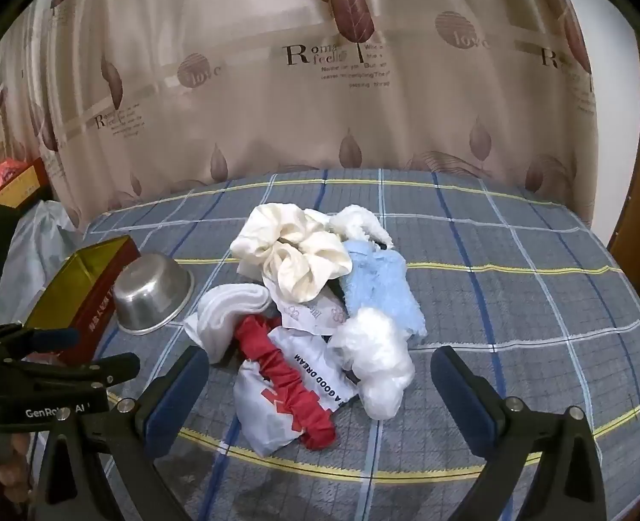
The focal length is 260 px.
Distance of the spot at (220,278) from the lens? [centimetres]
31.0
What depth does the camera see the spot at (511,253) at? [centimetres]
28.9
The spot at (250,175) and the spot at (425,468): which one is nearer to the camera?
spot at (425,468)
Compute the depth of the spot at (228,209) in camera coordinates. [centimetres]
45.6
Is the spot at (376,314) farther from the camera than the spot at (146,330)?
no
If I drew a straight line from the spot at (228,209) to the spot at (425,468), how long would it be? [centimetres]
46.8
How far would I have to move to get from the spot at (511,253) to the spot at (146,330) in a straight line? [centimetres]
47.1
